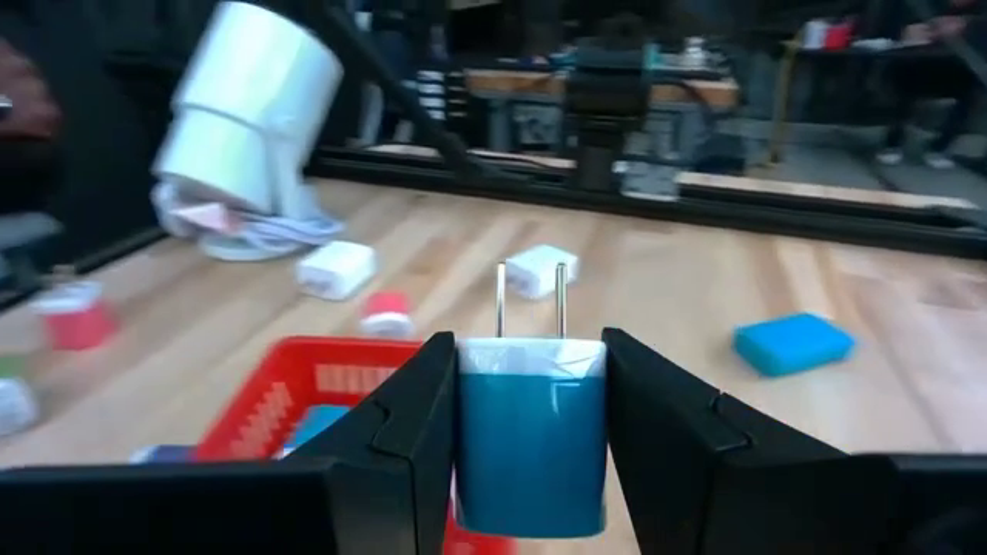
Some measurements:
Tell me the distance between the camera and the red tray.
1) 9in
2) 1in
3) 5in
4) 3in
1) 9in
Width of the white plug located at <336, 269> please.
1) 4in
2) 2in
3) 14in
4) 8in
2) 2in
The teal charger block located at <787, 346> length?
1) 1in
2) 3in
2) 3in
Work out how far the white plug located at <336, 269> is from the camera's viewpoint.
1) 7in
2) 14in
2) 14in
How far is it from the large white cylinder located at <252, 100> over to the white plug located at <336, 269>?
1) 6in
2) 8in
1) 6in
